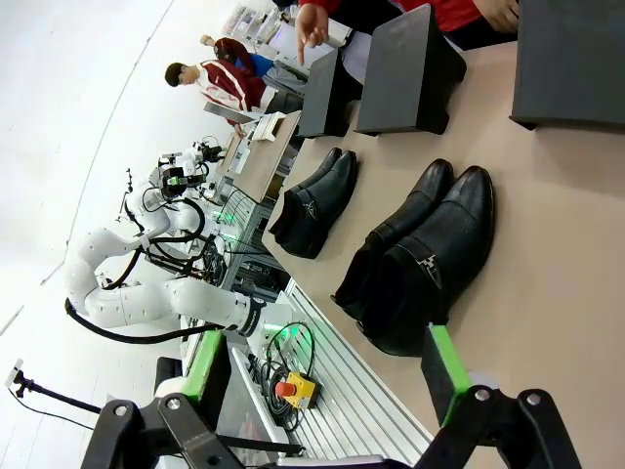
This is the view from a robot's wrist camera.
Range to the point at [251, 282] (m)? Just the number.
2.55
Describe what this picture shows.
Two pairs of black shoes sit on a beige table near dark boxes, with a white robot arm to one side and people in the background.
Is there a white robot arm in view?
Yes, a white robot arm can be seen beside the table.
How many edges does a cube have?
A cube has twelve edges.
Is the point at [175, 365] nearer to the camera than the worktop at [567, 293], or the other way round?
worktop at [567, 293]
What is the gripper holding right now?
The gripper isn't holding anything; its jaws are open and empty.
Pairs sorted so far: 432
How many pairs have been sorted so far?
432 pairs
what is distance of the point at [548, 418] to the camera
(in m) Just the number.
0.09
